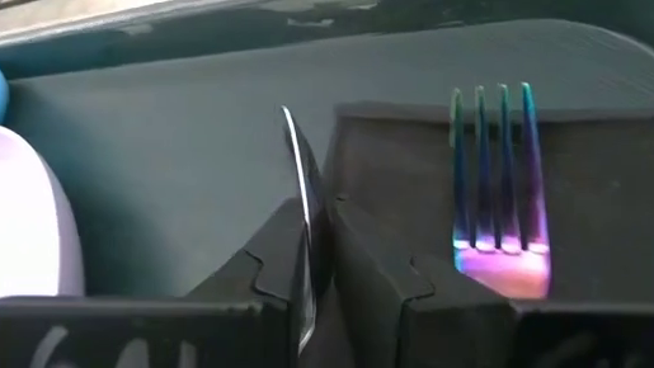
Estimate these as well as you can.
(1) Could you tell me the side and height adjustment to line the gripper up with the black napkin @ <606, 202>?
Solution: Right: 7.9 cm / up: 0.1 cm.
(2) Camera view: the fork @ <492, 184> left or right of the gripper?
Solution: Right.
